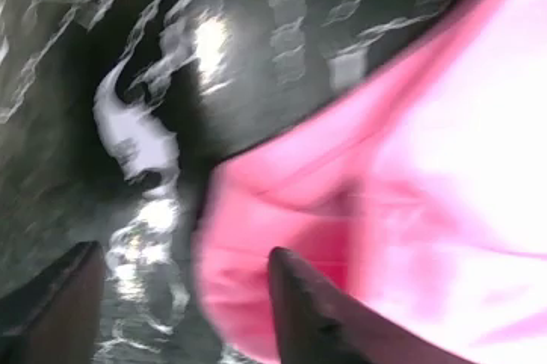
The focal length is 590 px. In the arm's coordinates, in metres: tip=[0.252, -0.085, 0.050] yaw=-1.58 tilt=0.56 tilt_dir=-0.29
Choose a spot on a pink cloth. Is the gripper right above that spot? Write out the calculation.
Pink cloth: pixel (484, 194)
Spot straight below the gripper: (166, 212)
Error right in the picture ≈ 0.100 m
Error up in the picture ≈ 0.005 m
Picture right, in the arm's axes = (cos(yaw), sin(yaw)) = (cos(-1.58), sin(-1.58)) = (-0.009, -1.000)
Picture up, in the arm's axes = (-sin(yaw), cos(yaw)) = (1.000, -0.009)
Move = error right · picture right + error up · picture up = 0.100 · (-0.009, -1.000) + 0.005 · (1.000, -0.009) = (0.004, -0.100) m
New position = tip + move = (0.252, -0.085) + (0.004, -0.100) = (0.256, -0.185) m
Length of the move = √(0.004² + (-0.100)²) = 0.100 m
Lined up (within 0.02 m)? 0.100 ≥ 0.02, so no
